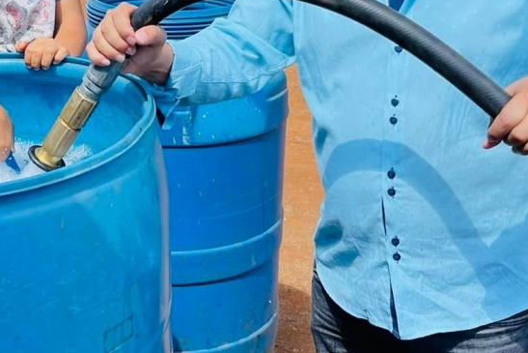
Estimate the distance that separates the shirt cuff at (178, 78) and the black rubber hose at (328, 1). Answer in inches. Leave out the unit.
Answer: 13.8
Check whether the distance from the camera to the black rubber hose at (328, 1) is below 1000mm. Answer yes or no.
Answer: No.
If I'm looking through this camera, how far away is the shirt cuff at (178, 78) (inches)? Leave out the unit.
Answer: 78.2
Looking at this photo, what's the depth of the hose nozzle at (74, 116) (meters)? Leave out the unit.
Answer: 1.849
